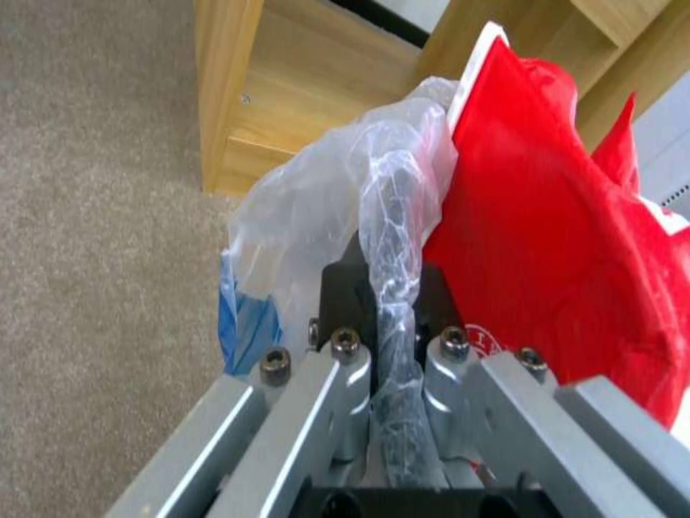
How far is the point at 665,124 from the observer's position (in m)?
1.25

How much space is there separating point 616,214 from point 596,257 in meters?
0.02

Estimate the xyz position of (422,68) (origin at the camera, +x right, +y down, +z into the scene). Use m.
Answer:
(0.225, -0.418, 1.007)

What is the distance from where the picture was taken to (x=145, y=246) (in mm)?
462

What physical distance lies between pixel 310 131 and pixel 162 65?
27.7 centimetres

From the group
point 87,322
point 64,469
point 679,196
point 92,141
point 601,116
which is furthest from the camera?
point 679,196

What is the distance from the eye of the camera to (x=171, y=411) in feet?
1.31

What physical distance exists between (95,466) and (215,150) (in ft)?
1.07

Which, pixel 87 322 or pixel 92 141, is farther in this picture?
pixel 92 141

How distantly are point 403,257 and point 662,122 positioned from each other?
65.59 inches

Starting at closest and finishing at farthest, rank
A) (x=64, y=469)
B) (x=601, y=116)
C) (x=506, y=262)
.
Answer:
(x=506, y=262), (x=64, y=469), (x=601, y=116)

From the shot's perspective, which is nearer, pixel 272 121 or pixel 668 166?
pixel 272 121

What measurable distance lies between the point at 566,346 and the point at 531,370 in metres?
0.08

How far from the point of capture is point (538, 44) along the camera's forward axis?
0.70m

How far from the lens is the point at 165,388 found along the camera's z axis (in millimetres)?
405

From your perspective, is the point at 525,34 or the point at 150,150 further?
the point at 525,34

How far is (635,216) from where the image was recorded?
0.13 meters

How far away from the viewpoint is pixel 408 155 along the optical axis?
0.12 m

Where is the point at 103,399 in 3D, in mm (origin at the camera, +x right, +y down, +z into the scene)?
(-258, 111, 371)

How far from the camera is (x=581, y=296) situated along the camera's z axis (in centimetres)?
14.6

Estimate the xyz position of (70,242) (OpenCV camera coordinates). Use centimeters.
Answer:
(-33.1, -1.8, 41.9)

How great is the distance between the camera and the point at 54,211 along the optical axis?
1.392ft

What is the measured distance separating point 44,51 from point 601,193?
69.1 centimetres
